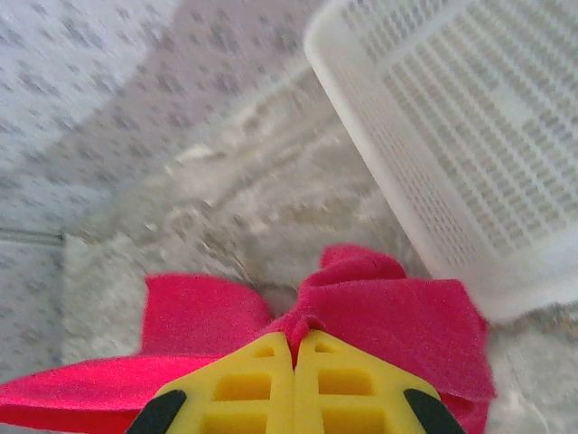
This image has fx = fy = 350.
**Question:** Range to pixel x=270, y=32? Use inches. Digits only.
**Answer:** 19.0

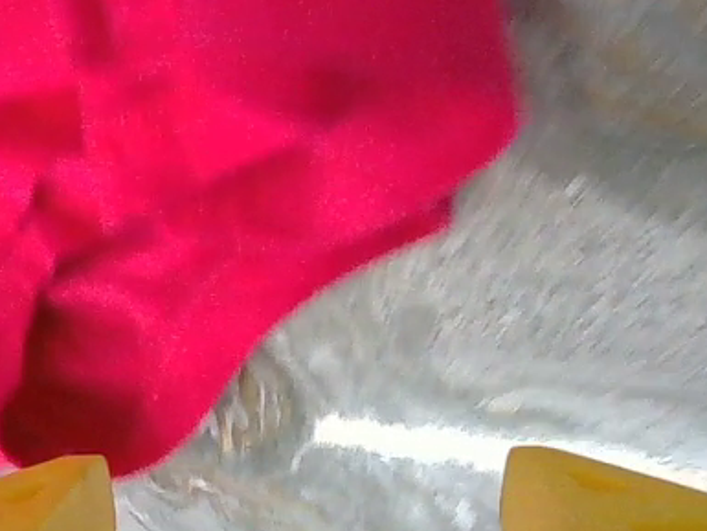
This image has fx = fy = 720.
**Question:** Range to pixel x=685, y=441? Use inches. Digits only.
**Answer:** 6.2

